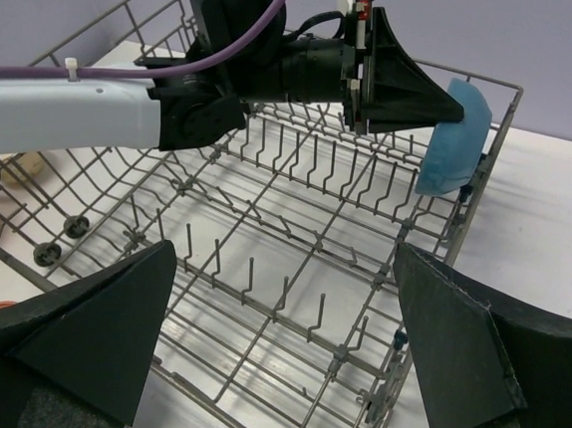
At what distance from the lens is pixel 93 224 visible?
0.59m

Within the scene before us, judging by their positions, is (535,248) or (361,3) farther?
(535,248)

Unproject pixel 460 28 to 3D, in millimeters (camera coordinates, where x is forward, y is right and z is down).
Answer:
(551, 254, -270)

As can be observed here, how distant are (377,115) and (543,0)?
347mm

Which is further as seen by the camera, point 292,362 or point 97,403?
point 292,362

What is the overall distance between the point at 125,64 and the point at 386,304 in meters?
0.37

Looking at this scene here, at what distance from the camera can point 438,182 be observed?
355 millimetres

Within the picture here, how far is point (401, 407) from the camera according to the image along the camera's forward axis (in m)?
0.41

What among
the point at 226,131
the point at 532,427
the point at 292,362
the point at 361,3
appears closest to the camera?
the point at 532,427

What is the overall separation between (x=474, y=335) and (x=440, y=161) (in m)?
0.29

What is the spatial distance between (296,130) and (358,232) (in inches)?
8.50

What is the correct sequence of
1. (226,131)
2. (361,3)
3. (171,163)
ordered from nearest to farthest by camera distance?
(361,3)
(226,131)
(171,163)

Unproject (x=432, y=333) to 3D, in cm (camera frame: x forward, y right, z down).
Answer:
(10.7, 4.0, 3.3)

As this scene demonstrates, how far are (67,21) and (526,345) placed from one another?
1024 millimetres

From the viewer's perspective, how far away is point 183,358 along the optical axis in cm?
46.2

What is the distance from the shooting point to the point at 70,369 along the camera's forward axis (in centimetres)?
8.5

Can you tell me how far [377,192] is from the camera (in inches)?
22.21

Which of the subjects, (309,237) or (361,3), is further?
(309,237)

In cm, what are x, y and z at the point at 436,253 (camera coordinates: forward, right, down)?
(50.0, 19.4, 5.0)

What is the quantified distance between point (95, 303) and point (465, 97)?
341mm

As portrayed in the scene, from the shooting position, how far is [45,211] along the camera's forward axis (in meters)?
0.61

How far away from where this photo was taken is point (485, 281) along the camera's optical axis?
1.570 feet

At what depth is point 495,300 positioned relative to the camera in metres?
0.09
